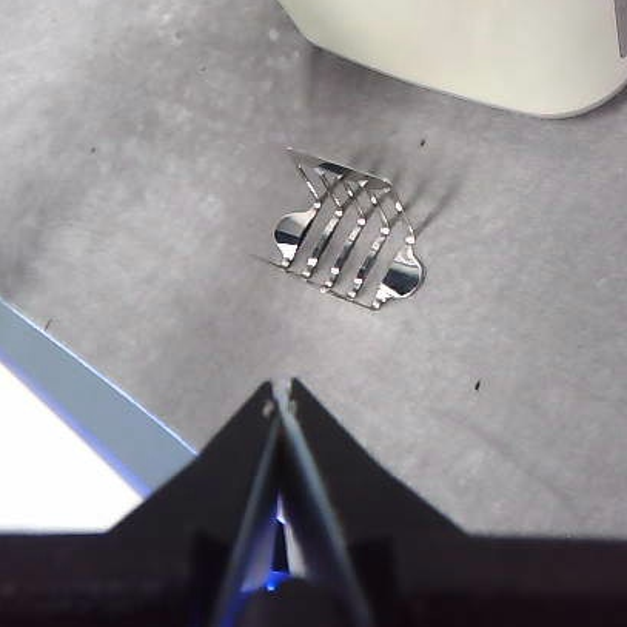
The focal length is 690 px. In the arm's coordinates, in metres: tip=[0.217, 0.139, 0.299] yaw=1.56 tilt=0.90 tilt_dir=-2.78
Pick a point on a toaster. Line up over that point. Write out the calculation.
Toaster: at (518, 3)
Where the gripper would land: (508, 542)
Gap right in the image: about 0.052 m
Gap up in the image: about 0.219 m
Image right, in the arm's axes = (cos(yaw), sin(yaw)) = (cos(1.56), sin(1.56)) = (0.011, 1.000)
Image up, in the arm's axes = (-sin(yaw), cos(yaw)) = (-1.000, 0.011)
Move = gap right * image right + gap up * image up = 0.052 * (0.011, 1.000) + 0.219 * (-1.000, 0.011) = (-0.218, 0.054) m
New position = tip + move = (0.217, 0.139) + (-0.218, 0.054) = (-0.001, 0.193) m
Distance to move = sqrt((-0.218)^2 + 0.054^2) = 0.225 m
Lined up to begin with (within 0.02 m)? 0.225 >= 0.02, so no
